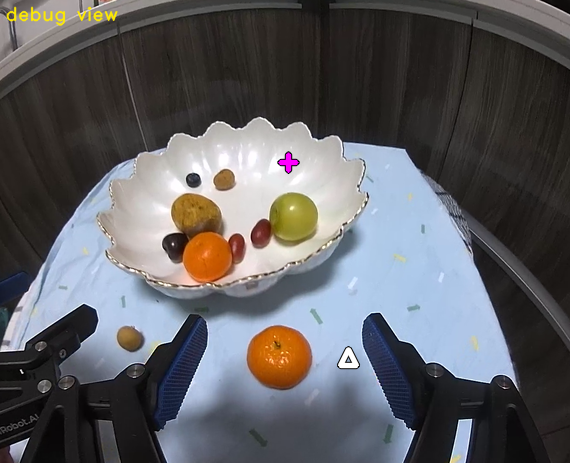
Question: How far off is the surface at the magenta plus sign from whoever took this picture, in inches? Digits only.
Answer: 13.5

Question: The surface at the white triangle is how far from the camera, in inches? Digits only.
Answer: 7.2

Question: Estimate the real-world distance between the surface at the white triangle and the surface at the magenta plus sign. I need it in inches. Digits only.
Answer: 9.9

